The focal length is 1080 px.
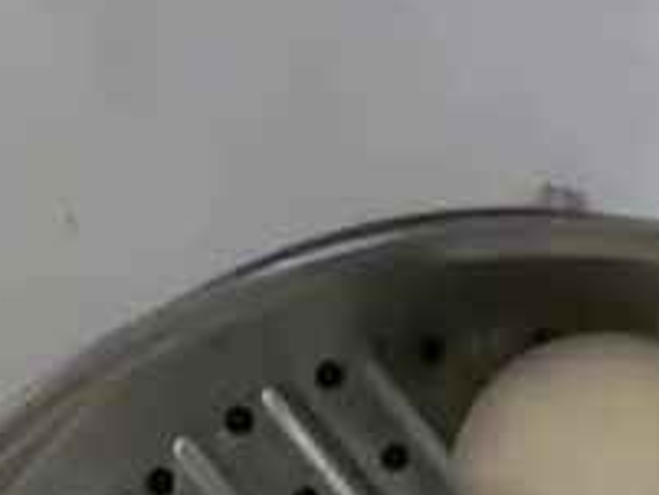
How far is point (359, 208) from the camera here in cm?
40.6

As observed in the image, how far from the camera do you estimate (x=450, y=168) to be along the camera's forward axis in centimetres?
40.1

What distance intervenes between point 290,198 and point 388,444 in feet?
0.536

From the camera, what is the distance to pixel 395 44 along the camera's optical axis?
40.2 centimetres

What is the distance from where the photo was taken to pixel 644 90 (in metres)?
0.395

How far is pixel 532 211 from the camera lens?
18.9cm

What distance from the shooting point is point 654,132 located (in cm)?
39.5

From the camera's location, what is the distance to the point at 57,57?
0.406m

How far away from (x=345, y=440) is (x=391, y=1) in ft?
0.646

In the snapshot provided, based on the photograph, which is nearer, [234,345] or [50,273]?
[234,345]

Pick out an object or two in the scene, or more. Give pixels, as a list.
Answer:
- cream-white baozi (601,454)

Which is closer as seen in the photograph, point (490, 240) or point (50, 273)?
point (490, 240)

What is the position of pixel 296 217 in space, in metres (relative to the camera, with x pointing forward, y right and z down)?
(0.408, -0.010, -0.011)

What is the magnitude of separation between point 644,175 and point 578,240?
0.730ft

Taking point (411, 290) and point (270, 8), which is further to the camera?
point (270, 8)

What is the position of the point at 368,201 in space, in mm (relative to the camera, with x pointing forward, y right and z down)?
(406, 16, -17)

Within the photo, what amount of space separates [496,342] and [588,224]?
71mm

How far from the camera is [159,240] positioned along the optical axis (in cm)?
40.9
